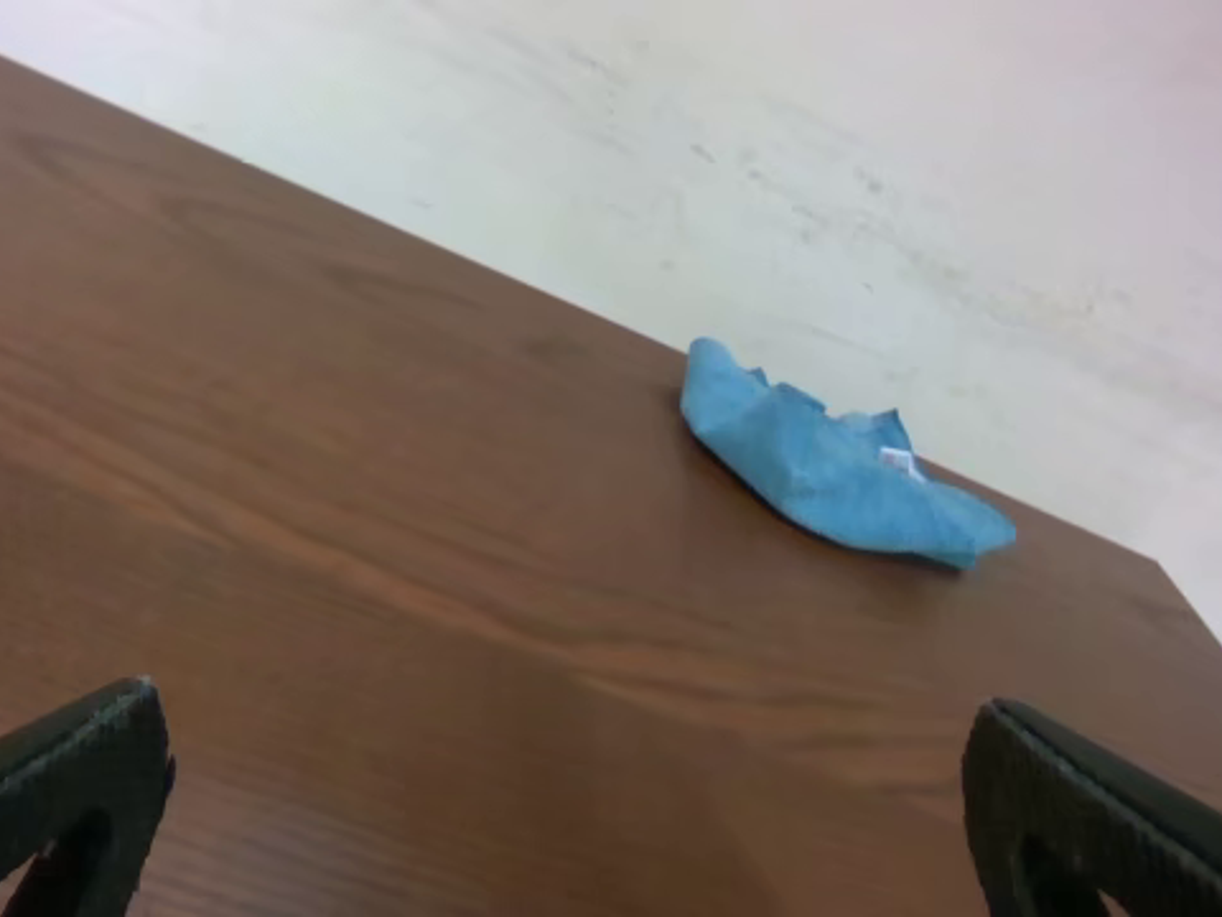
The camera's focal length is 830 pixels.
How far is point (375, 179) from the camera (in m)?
0.61
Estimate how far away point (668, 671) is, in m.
0.35
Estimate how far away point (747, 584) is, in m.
0.43
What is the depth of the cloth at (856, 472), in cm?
49.8
